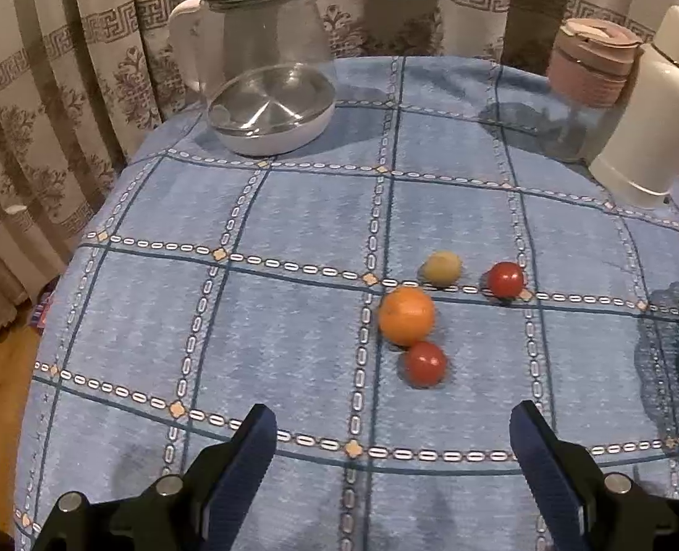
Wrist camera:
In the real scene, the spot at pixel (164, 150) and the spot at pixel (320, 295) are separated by 271 millimeters, point to point.
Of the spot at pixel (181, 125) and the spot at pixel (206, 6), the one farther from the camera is the spot at pixel (181, 125).
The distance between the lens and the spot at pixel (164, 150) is 394 millimeters.
